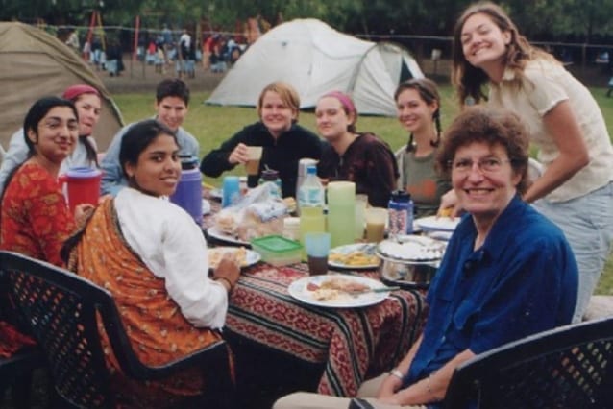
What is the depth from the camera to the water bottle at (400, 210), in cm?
343.6
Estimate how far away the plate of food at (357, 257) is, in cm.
325.4
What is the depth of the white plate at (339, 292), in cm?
283.6
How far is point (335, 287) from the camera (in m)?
2.883
